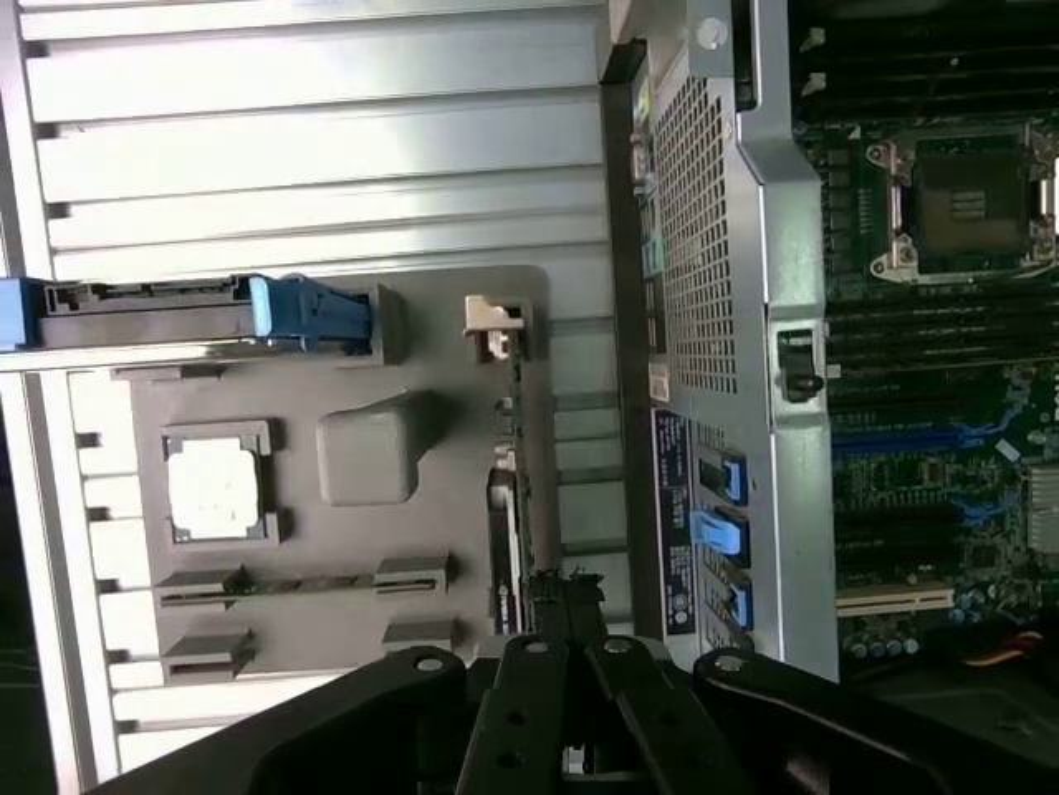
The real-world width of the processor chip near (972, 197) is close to 5.8 centimetres.
